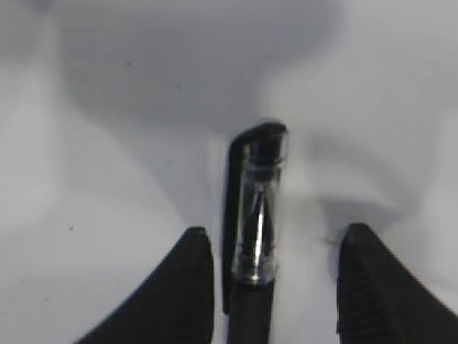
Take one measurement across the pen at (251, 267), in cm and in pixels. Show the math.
Actual size ~ 1.2 cm
Edges: (222, 265), (276, 269)
Size in the image = sqrt((276 - 222)**2 + (269 - 265)**2) = 54 px
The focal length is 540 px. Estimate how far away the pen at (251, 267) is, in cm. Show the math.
Depth = focal length * actual size / size in the image = 540 * 1.2 / 54 = 12.0 cm
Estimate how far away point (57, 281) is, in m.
0.151
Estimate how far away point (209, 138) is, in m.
0.123
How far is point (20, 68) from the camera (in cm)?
13.2
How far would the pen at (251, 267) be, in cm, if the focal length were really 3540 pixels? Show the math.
Depth = focal length * actual size / size in the image = 3540 * 1.2 / 54 = 78.7 cm
